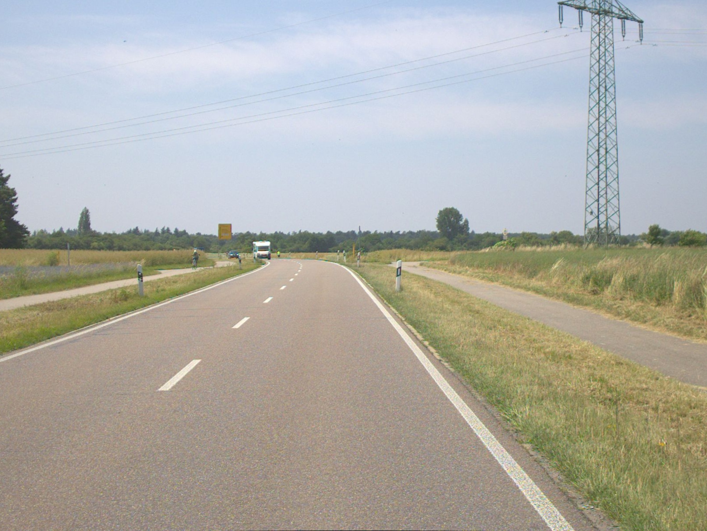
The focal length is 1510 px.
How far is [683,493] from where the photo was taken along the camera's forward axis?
28.6 feet

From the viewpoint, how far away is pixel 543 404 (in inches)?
536

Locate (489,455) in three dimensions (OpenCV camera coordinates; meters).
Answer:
(0.98, 1.36, 10.93)

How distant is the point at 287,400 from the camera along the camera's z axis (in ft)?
48.5

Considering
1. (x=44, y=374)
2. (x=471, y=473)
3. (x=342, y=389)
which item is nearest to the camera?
(x=471, y=473)

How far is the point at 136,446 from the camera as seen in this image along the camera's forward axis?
11.4 metres

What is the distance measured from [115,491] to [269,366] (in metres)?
9.46

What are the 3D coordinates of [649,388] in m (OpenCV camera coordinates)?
(3.37, 1.39, 17.26)

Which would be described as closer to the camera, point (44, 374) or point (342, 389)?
point (342, 389)

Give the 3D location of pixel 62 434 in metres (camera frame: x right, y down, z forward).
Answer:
(-2.35, 1.35, 12.20)

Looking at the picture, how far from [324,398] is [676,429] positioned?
3.68 m

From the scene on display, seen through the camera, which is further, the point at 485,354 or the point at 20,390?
the point at 485,354

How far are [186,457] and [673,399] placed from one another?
7.18m

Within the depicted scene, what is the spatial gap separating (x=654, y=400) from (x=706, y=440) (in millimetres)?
3502

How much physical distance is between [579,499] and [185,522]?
8.23 ft

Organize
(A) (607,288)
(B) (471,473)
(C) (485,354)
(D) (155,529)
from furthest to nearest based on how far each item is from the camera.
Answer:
1. (A) (607,288)
2. (C) (485,354)
3. (B) (471,473)
4. (D) (155,529)

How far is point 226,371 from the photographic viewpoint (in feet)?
59.0

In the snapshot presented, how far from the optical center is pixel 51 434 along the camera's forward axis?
39.9 ft

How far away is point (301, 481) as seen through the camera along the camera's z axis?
9.72 metres

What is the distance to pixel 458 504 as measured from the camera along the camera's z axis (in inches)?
355

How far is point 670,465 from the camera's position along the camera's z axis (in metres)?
9.62

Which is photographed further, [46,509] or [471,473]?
[471,473]

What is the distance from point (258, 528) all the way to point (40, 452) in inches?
135
